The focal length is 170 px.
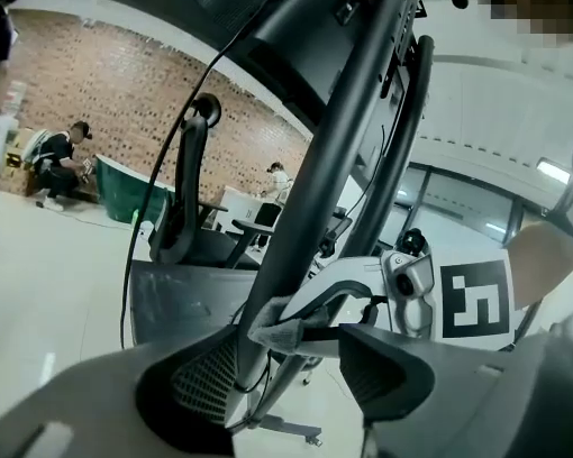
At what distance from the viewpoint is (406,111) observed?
0.967ft

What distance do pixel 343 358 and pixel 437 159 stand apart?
145.30 inches

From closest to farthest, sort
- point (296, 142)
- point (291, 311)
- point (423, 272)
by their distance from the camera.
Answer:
point (423, 272) → point (291, 311) → point (296, 142)

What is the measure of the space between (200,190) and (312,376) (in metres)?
2.922

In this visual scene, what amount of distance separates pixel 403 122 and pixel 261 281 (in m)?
0.422

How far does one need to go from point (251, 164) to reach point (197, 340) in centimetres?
336.3

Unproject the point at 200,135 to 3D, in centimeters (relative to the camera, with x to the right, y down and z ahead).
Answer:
(-30.0, -33.4, 52.9)

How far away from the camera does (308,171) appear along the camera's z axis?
0.547 ft

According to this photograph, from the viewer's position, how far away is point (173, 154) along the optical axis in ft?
7.334

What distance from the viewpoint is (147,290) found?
248mm

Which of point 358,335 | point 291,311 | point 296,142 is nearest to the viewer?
point 358,335

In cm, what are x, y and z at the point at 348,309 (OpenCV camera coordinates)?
(81.5, 103.9, 198.1)

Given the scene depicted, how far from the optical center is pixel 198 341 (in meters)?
0.059

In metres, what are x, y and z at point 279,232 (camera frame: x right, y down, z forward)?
(-0.008, 0.004, 0.174)

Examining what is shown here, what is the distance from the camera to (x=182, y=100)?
1.939 m

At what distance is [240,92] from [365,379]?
3528mm

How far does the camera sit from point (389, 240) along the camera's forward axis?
292.0 cm

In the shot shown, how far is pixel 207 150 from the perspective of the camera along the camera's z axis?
2536 millimetres

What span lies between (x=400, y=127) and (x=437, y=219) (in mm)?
3190

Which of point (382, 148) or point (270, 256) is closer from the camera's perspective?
point (270, 256)

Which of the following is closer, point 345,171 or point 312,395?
point 345,171

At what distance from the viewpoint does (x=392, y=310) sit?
123 millimetres

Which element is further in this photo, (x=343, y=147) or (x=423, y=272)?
(x=343, y=147)
